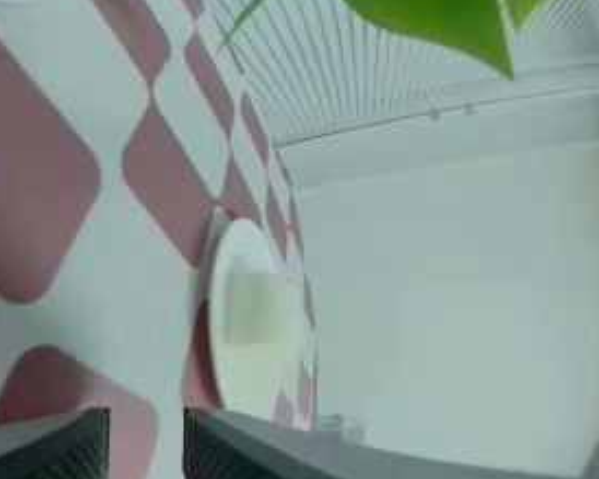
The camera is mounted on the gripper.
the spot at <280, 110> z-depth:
0.74 meters.
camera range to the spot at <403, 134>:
1.15 meters.
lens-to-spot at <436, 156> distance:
1.68 meters.
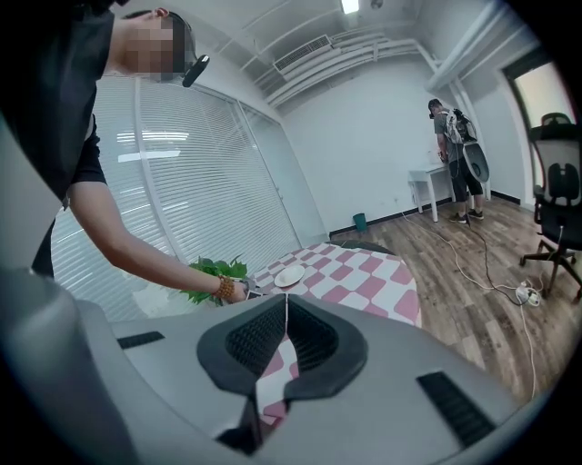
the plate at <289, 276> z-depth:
0.53 meters.
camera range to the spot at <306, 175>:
2.18 meters.
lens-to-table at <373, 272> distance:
0.36 meters.
